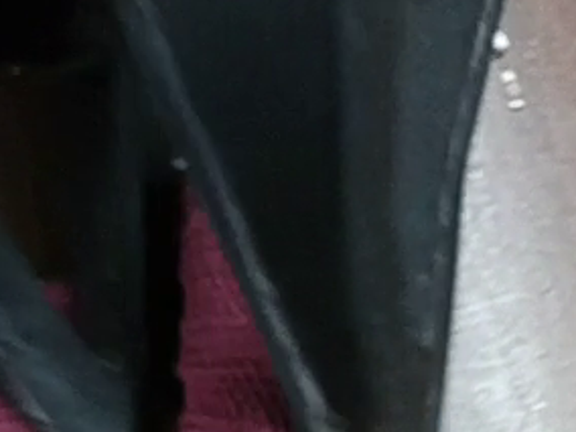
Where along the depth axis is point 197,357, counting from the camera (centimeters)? 7.8 centimeters.
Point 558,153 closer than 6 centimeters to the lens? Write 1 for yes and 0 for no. 0
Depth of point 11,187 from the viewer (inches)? 4.3 inches or so.
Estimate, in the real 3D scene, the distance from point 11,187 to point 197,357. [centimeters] They're about 5.3 centimeters apart.
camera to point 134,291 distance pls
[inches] 3.7 inches from the camera.
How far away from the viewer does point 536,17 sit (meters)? 0.131 meters, roughly.
